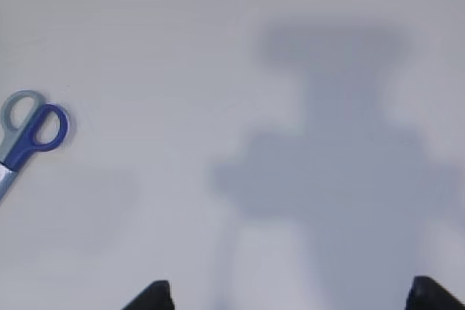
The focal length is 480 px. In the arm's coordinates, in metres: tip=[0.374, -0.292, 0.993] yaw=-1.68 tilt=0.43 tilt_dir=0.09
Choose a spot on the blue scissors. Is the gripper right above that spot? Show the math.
Blue scissors: at (20, 143)
Where the gripper would land: (308, 227)
Error right in the image ~ -0.204 m
Error up in the image ~ 0.060 m
Image right, in the arm's axes = (cos(yaw), sin(yaw)) = (cos(-1.68), sin(-1.68)) = (-0.109, -0.994)
Image up, in the arm's axes = (-sin(yaw), cos(yaw)) = (0.994, -0.109)
Move = error right * image right + error up * image up = -0.204 * (-0.109, -0.994) + 0.060 * (0.994, -0.109) = (0.082, 0.196) m
Target = tip + move = (0.374, -0.292) + (0.082, 0.196) = (0.456, -0.096) m
Distance to move = sqrt(0.082**2 + 0.196**2) = 0.212 m
Lined up (within 0.02 m)? 0.212 >= 0.02, so no
